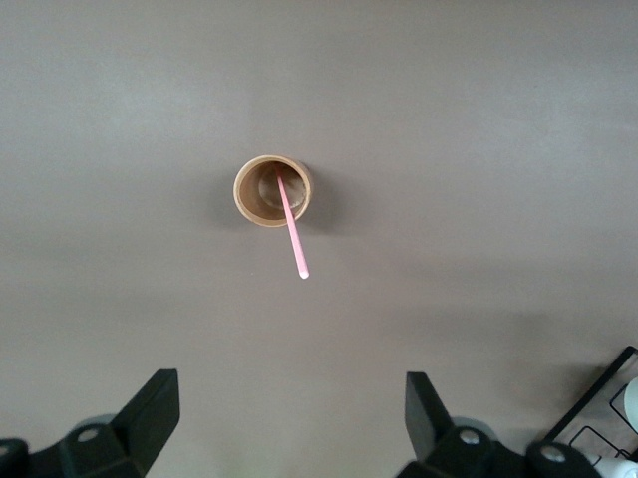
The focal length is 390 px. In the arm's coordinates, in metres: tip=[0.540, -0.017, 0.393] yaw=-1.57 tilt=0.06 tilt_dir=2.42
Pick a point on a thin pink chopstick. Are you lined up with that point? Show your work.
Thin pink chopstick: pixel (300, 258)
Spot straight below the gripper: (321, 238)
Gap right in the picture ≈ -0.014 m
Gap up in the picture ≈ 0.011 m (measured parallel to the ground, though from here the point appears below the landing spot)
Picture right, in the arm's axes = (cos(yaw), sin(yaw)) = (cos(-1.57), sin(-1.57)) = (0.001, -1.000)
Picture up, in the arm's axes = (-sin(yaw), cos(yaw)) = (1.000, 0.001)
Move = gap right · picture right + gap up · picture up = -0.014 · (0.001, -1.000) + 0.011 · (1.000, 0.001) = (0.011, 0.014) m
Goal = tip + move = (0.540, -0.017) + (0.011, 0.014) = (0.551, -0.003) m
Distance to move = √(0.011² + 0.014²) = 0.018 m
Lined up (within 0.02 m)? 0.018 < 0.02, so yes
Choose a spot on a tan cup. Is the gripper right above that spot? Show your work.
Tan cup: pixel (255, 189)
Spot straight below the gripper: (321, 238)
Gap right in the picture ≈ -0.086 m
Gap up in the picture ≈ 0.071 m
Picture right, in the arm's axes = (cos(yaw), sin(yaw)) = (cos(-1.57), sin(-1.57)) = (0.001, -1.000)
Picture up, in the arm's axes = (-sin(yaw), cos(yaw)) = (1.000, 0.001)
Move = gap right · picture right + gap up · picture up = -0.086 · (0.001, -1.000) + 0.071 · (1.000, 0.001) = (0.071, 0.086) m
Goal = tip + move = (0.540, -0.017) + (0.071, 0.086) = (0.611, 0.069) m
Distance to move = √(0.071² + 0.086²) = 0.112 m
Lined up (within 0.02 m)? 0.112 ≥ 0.02, so no
